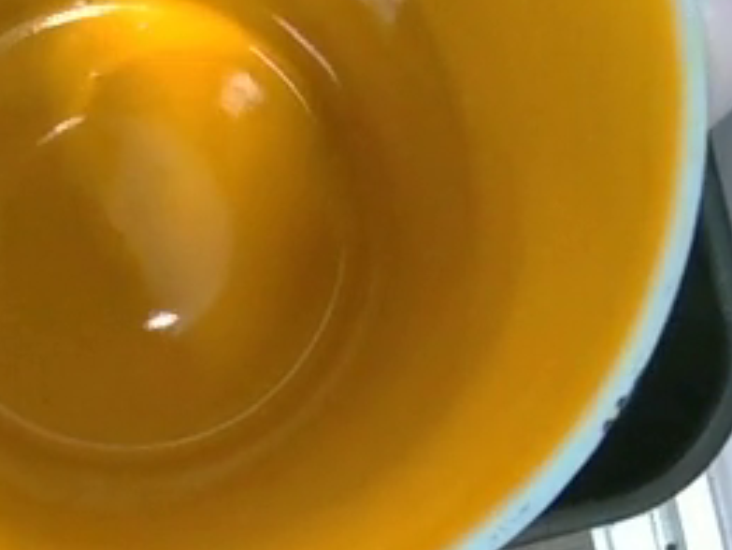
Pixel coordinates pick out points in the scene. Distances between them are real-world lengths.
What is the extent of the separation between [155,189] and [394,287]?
0.097 ft

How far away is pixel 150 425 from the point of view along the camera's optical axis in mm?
138

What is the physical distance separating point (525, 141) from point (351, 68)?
27 millimetres

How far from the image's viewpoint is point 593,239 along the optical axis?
105mm

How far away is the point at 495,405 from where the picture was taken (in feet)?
0.352

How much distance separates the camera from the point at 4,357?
5.28 inches

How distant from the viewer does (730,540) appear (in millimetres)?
325

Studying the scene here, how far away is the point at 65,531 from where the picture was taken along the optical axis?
0.113 meters

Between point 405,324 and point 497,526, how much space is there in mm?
39

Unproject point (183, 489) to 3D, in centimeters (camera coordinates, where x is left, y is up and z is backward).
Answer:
(2.0, -2.3, -12.9)

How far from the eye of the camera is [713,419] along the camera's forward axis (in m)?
0.268

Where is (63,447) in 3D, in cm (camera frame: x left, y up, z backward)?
(3.4, -1.9, -13.4)

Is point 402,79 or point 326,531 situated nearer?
point 326,531

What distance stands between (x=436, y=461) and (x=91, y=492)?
0.041 metres

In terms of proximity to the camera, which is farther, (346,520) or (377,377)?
(377,377)

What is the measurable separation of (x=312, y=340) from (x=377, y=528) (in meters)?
0.042

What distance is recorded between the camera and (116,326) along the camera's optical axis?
0.137 m

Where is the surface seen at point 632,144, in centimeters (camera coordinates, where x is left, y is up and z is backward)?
(-2.0, 1.0, -10.2)

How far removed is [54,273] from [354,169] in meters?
0.036

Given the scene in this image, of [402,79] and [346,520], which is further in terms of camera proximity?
[402,79]

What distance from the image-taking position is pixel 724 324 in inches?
10.68
